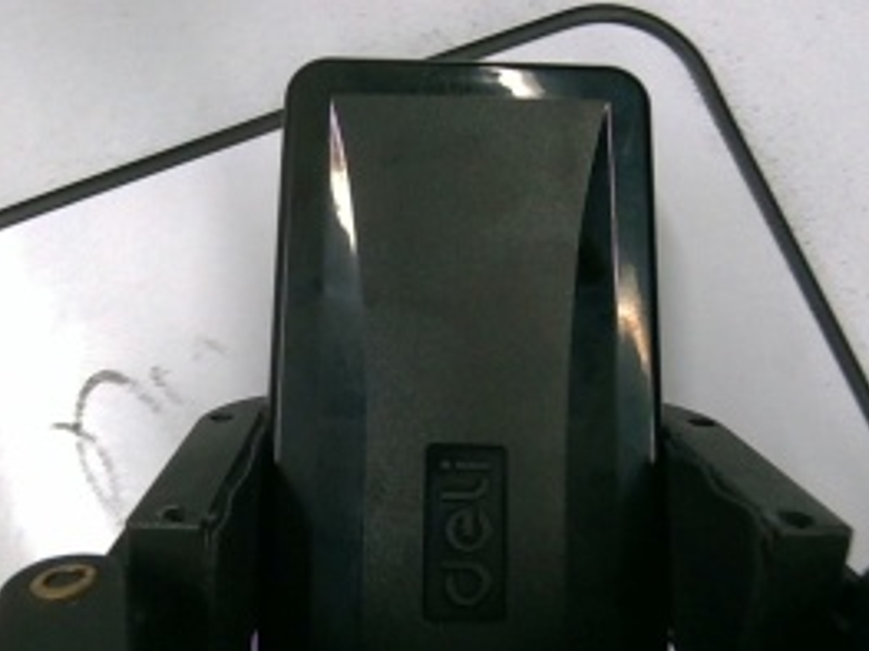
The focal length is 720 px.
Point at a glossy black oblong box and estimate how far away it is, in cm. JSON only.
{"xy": [464, 626], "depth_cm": 7.4}
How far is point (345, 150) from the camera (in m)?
0.082
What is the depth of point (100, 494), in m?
0.113
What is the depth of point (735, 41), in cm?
13.4
